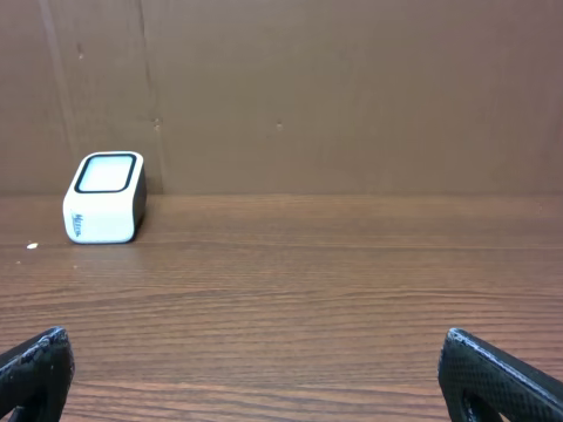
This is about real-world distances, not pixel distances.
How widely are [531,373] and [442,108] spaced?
0.593m

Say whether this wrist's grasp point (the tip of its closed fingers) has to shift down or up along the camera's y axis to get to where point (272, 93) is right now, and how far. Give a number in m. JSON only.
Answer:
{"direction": "up", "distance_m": 0.214}

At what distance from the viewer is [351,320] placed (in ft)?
1.215

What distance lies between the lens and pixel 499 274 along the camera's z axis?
0.446 metres

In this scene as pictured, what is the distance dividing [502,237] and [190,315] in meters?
0.419

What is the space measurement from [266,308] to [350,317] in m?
0.081

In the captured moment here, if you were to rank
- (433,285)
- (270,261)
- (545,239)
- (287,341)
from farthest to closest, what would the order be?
(545,239)
(270,261)
(433,285)
(287,341)

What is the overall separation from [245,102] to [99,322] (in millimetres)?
378

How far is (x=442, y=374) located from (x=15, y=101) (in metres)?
0.692

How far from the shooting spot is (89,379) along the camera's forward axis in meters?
0.296

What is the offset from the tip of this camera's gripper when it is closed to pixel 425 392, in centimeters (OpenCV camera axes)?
(11.7, 10.5, 20.5)

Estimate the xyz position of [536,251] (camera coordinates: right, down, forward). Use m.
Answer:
(0.315, 0.050, 0.494)

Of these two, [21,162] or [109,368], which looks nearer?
[109,368]

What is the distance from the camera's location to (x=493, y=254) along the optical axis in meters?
0.485

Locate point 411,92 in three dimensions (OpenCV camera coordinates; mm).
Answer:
(194, -179, 586)

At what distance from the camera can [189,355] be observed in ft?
1.059

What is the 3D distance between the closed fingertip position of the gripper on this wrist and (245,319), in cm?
28.2

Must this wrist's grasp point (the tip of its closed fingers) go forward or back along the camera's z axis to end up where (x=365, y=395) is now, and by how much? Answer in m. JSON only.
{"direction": "forward", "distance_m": 0.200}

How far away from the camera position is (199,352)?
32.6cm

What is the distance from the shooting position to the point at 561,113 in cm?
60.9

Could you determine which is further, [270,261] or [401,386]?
[270,261]

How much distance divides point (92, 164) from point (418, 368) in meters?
0.470

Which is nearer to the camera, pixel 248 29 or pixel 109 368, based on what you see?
pixel 109 368

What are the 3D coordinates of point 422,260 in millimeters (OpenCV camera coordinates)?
(168, 60, 470)

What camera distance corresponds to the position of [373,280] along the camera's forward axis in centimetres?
42.9

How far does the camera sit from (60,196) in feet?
2.044

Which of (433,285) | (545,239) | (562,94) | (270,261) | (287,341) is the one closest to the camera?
(287,341)
